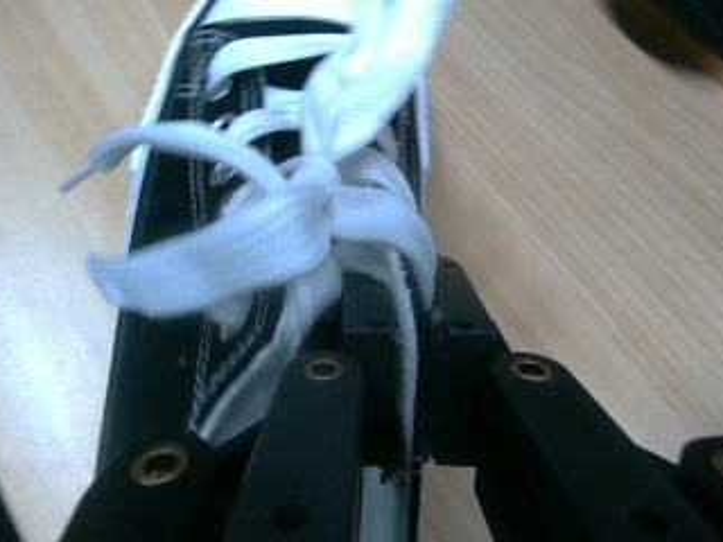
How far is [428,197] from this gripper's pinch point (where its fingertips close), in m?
0.081

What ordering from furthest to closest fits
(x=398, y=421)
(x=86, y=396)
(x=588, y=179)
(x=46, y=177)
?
(x=588, y=179) → (x=46, y=177) → (x=86, y=396) → (x=398, y=421)

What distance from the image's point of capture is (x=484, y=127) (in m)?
0.198

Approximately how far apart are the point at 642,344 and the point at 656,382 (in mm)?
13

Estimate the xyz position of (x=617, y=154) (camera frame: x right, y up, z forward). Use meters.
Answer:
(0.103, 0.047, 0.200)

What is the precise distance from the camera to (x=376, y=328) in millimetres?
82

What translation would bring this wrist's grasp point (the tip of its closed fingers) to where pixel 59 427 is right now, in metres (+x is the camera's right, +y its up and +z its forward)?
(-0.093, -0.037, 0.025)

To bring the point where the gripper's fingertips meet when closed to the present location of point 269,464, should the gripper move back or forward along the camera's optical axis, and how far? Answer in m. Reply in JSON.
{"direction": "back", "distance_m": 0.057}

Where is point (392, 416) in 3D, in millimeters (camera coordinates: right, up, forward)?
(5, -25, 83)

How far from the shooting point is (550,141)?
19.9cm

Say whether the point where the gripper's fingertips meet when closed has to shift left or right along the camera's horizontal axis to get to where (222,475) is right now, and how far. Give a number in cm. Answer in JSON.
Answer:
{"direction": "left", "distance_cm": 2.3}

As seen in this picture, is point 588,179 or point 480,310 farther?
point 588,179

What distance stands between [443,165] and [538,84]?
63 mm

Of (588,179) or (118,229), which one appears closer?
(118,229)

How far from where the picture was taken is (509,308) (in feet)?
0.554

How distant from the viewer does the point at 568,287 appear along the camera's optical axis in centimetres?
17.4

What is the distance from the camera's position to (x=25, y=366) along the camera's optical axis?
0.467 ft

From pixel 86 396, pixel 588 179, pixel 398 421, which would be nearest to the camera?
pixel 398 421

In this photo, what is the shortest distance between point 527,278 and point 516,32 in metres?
0.119

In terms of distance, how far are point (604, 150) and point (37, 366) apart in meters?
0.218

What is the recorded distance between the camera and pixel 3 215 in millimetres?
159

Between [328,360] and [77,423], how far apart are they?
0.339ft

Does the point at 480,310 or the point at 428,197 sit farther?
the point at 428,197

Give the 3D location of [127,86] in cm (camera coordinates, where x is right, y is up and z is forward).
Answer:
(-8.9, 7.0, 18.4)

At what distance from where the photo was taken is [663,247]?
0.607 feet

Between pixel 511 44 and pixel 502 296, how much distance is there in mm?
121

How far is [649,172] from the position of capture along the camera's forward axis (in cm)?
19.8
